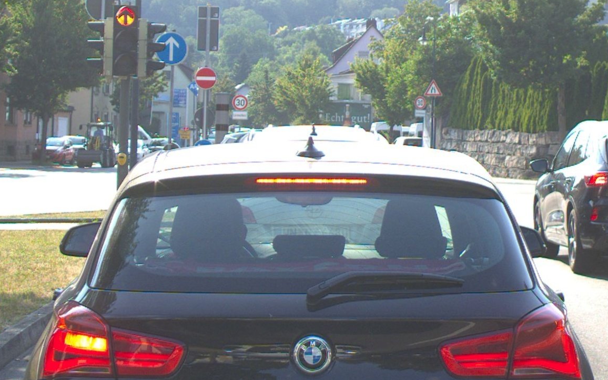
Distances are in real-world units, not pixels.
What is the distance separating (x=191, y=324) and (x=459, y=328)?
2.42 ft

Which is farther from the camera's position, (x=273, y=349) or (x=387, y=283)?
(x=387, y=283)

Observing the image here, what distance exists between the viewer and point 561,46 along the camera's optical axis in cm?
6149

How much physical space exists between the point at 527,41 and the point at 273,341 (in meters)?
57.2

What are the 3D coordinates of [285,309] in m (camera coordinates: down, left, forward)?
(0.32, 0.05, 4.95)

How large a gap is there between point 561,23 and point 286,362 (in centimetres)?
5695

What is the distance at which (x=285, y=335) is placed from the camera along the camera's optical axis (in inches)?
193

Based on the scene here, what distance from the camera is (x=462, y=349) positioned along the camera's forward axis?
16.0 feet

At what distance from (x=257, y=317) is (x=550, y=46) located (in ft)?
187

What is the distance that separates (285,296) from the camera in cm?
500

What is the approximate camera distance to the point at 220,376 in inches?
192

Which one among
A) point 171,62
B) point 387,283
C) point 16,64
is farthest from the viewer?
point 16,64

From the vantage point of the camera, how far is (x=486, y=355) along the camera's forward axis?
195 inches

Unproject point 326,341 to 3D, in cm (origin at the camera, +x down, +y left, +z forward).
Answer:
(41, -6, 490)

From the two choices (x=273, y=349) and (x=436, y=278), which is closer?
(x=273, y=349)

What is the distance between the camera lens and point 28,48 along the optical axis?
7866cm

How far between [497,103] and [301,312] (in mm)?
71995

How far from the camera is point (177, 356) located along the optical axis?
4912 mm

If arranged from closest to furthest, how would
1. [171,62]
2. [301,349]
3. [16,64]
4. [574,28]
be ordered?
[301,349] < [171,62] < [574,28] < [16,64]

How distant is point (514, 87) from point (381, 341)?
70087 millimetres

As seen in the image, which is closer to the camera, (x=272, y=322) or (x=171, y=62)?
(x=272, y=322)

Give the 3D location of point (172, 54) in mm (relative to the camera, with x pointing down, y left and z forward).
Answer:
(-2409, 2365, 32311)

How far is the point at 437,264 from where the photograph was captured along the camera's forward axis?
551cm
